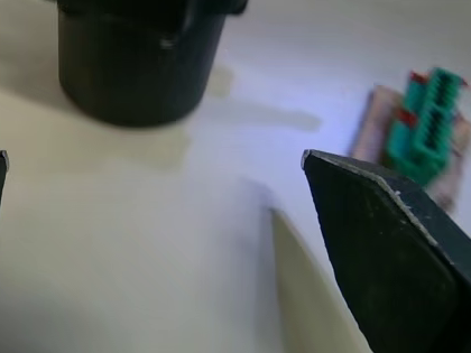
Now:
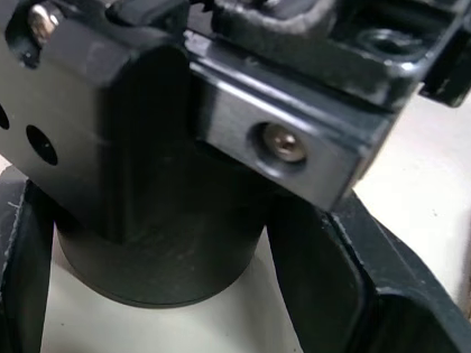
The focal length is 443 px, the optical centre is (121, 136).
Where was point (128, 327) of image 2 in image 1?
[126, 154]
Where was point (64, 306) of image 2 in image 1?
[80, 142]
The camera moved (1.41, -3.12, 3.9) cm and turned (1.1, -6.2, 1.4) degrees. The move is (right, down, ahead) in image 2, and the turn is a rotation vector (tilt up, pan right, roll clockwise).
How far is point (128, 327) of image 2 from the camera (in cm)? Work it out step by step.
In image 1: (126, 154)
Lens distortion: small
Corrected for the turn = (126, 154) rotated by (-1.1, 6.2, -1.4) degrees = (175, 162)
Shift in y = 162 - 327 = -165 px
Pixels from centre = 162 - 136 = 26 px
Depth = (focal length × move down - pixels from centre × move ahead) / shift = (443 × (-3.12) - 26 × 3.9) / (-165) = (-1382.16 - 101.4) / (-165) = -1483.56 / (-165) = 9.0 cm
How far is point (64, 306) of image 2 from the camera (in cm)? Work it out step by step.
In image 1: (80, 142)
Lens distortion: small
Corrected for the turn = (80, 142) rotated by (-1.1, 6.2, -1.4) degrees = (128, 151)
Shift in y = 151 - 306 = -155 px
Pixels from centre = 151 - 136 = 15 px
Depth = (focal length × move down - pixels from centre × move ahead) / shift = (443 × (-3.12) - 15 × 3.9) / (-155) = (-1382.16 - 58.5) / (-155) = -1440.66 / (-155) = 9.3 cm
